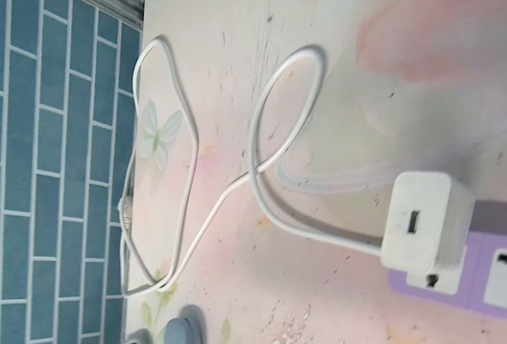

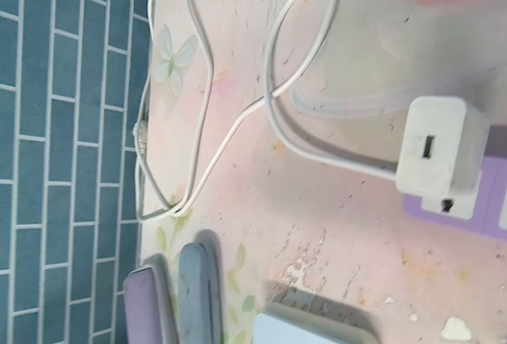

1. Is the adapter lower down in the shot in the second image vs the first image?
no
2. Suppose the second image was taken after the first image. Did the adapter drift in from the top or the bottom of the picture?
the bottom
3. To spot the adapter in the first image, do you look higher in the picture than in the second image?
no
